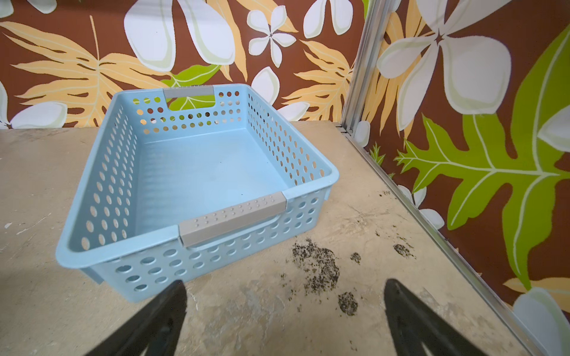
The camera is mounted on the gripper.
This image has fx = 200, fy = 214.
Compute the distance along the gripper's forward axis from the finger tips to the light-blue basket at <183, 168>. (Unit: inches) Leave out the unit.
8.5
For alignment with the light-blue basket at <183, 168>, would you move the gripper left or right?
left
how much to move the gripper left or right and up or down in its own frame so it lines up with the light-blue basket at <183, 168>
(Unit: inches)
left by 6.2, down by 1.5
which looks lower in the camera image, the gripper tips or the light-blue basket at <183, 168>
the gripper tips
